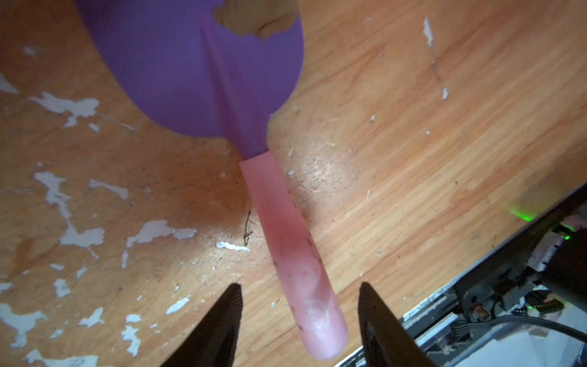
Would a person carrying the pink handle located at (308, 291) over to the purple-bladed plastic hand trowel located at (208, 80) have to move it toward the right or the left side of the photo? -> left
For the pink handle located at (308, 291) to reach the purple-bladed plastic hand trowel located at (208, 80), which vertical direction in the image does it need to move? -> up
